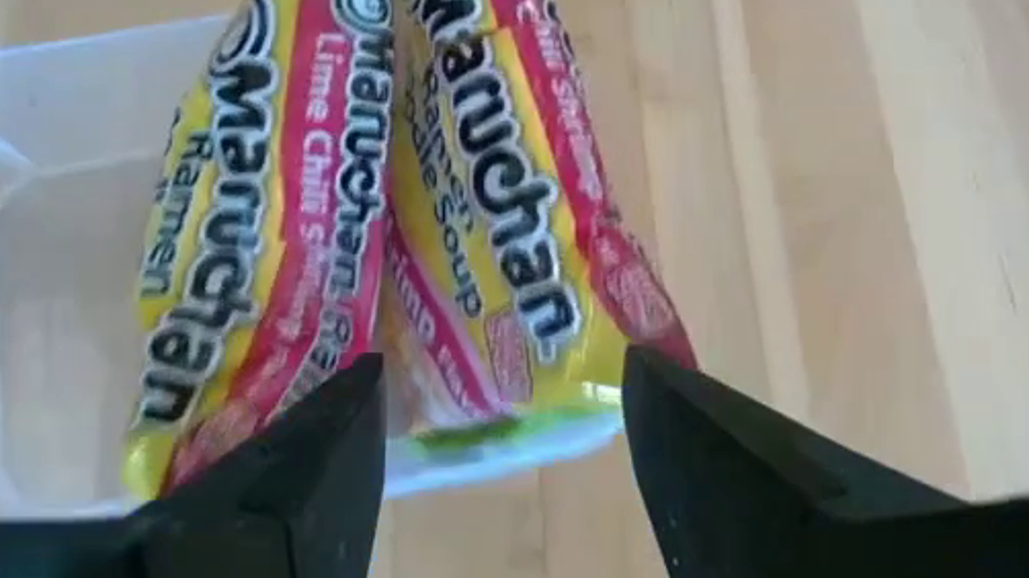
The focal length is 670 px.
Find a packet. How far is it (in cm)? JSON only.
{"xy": [259, 275], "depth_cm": 12.1}
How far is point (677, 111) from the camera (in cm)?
24.9
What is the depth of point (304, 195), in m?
0.125
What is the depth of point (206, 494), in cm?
6.3
